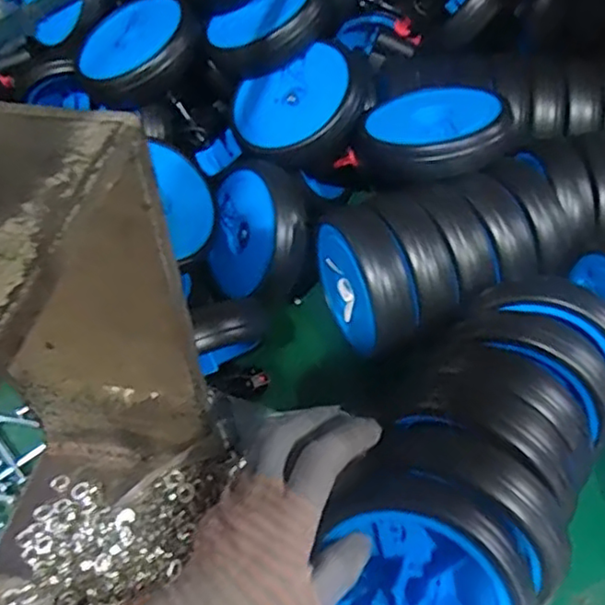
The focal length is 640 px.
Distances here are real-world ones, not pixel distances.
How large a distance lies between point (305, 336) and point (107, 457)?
0.669 feet

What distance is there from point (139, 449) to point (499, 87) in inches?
18.74

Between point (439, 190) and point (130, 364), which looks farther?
point (439, 190)

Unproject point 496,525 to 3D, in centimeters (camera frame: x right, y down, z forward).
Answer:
(11.3, 13.0, 37.4)

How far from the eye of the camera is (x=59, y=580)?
44.6 centimetres

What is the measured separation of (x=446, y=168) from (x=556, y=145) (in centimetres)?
13.0

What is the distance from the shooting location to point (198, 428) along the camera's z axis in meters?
0.463

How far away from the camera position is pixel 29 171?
0.253m

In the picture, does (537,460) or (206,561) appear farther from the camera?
(537,460)

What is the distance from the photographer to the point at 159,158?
57.2cm

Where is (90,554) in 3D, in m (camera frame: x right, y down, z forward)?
(-0.151, 0.180, 0.458)

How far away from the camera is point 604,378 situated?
0.457m

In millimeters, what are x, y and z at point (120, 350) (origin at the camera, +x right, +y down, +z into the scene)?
(-116, 31, 411)

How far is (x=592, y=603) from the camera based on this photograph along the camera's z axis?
1.432 feet

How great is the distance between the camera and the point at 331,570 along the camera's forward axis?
13.81 inches

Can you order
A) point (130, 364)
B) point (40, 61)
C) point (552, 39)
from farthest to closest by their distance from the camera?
1. point (40, 61)
2. point (552, 39)
3. point (130, 364)

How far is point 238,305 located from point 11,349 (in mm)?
287

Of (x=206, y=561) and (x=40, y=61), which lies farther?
(x=40, y=61)

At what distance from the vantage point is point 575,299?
1.557 feet

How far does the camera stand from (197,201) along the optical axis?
23.51 inches

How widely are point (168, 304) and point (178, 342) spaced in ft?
0.126

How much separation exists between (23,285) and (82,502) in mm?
322

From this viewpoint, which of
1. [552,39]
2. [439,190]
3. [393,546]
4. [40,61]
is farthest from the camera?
[40,61]
